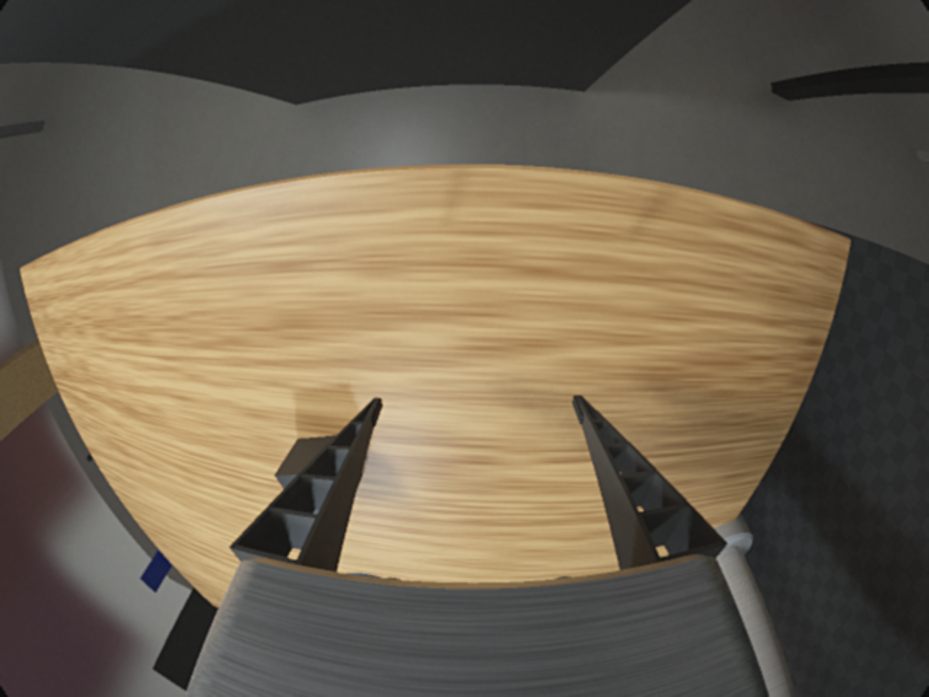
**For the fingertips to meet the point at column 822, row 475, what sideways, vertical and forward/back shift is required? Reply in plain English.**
It needs 0.400 m right, 0.147 m down and 0.032 m forward.

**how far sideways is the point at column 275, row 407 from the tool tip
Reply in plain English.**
I'd say 0.146 m left.

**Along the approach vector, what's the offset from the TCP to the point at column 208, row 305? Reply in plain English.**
Approximately 0.062 m.

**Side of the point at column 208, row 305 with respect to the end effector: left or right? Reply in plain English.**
Looks like left.

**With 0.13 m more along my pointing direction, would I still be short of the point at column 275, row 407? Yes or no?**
No

